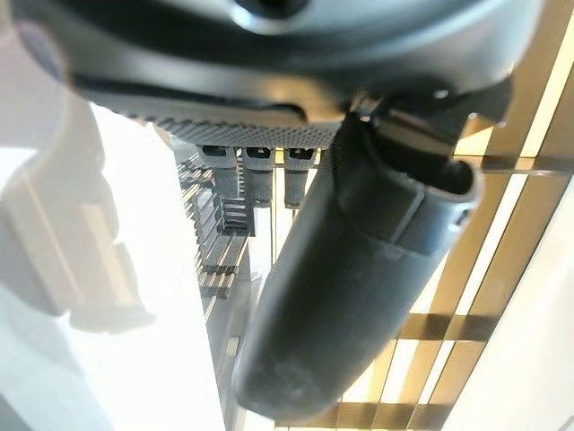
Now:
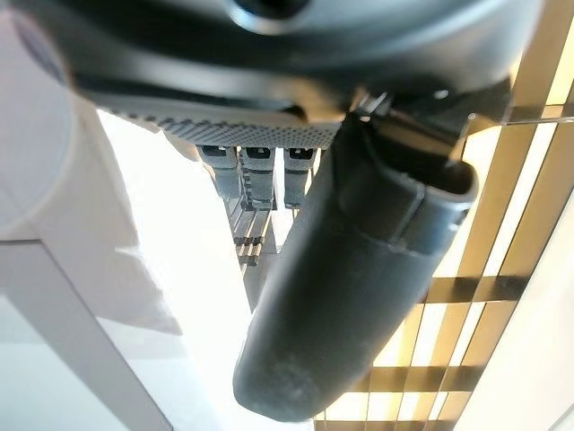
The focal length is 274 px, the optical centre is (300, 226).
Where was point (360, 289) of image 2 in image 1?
on the gripper
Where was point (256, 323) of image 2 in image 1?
on the gripper
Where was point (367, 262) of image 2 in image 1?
on the gripper
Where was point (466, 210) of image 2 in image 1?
on the gripper
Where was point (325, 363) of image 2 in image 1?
on the gripper
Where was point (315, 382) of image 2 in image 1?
on the gripper
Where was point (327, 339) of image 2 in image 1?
on the gripper
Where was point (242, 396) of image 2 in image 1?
on the gripper
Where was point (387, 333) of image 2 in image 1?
on the gripper
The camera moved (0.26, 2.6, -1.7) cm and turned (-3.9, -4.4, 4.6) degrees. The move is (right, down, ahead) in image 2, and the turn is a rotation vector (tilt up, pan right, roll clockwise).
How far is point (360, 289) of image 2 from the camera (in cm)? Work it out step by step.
Match in image 1: it moves with the camera, so can't triangulate
Estimated depth ≈ 5.5 cm
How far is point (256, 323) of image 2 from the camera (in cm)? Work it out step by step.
Match in image 1: it moves with the camera, so can't triangulate
Estimated depth ≈ 7.2 cm
